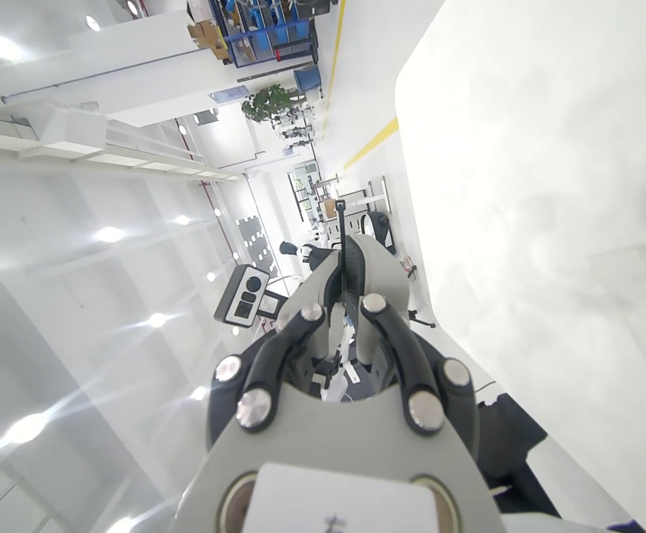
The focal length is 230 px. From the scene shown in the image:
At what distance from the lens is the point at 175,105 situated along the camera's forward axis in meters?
4.350

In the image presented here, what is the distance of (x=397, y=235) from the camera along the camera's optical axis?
2.847 m

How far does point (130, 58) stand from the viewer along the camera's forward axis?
3.888 meters

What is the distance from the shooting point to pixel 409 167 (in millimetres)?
515

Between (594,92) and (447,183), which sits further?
(447,183)

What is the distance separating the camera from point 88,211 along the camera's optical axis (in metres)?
3.565

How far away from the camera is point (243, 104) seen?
15.816 feet

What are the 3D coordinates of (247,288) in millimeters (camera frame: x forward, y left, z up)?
(262, 111, -47)

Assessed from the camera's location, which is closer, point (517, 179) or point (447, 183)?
point (517, 179)

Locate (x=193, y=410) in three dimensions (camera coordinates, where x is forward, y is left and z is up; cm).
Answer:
(415.8, 275.2, -298.6)

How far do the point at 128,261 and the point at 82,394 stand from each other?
1.987 m

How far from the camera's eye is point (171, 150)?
5.511 meters

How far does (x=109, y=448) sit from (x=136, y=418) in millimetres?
384

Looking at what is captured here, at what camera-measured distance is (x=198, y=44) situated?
3.868 meters

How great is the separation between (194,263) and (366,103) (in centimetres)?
499.4

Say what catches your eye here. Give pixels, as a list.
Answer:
- zip tie (342, 227)

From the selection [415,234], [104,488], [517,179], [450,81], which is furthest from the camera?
[104,488]

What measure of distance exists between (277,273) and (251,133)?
13.657ft
